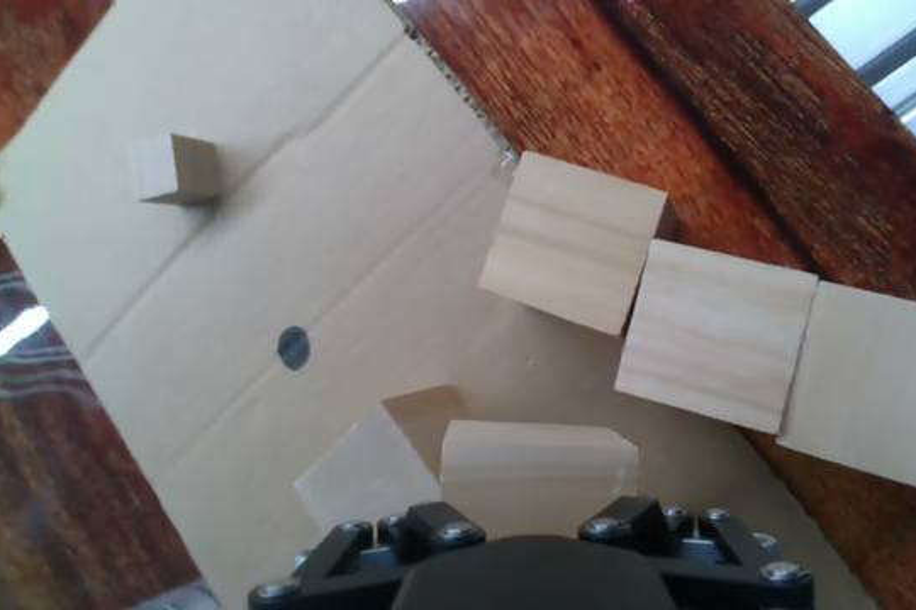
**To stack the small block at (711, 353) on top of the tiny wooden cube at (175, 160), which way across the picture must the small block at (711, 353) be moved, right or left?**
left

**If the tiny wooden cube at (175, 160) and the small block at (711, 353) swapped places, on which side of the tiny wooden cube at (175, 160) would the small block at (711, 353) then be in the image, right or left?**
left

